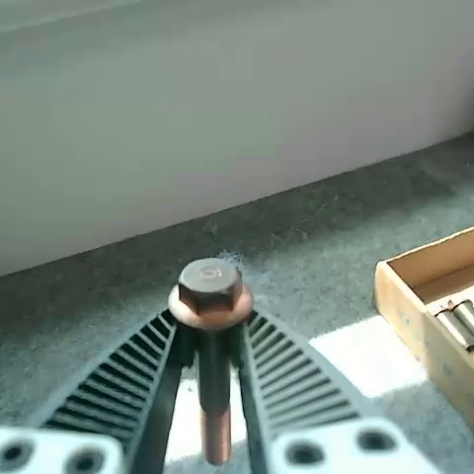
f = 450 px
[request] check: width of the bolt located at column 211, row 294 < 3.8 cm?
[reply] yes
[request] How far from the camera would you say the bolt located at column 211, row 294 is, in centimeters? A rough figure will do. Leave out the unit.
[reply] 11
